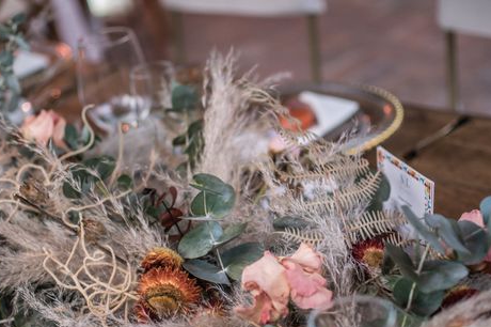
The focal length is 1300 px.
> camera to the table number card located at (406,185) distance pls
138.7 cm
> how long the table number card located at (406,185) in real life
8.7 cm
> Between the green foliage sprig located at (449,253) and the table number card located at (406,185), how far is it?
14.5 cm
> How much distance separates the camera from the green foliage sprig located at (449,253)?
126.4 cm
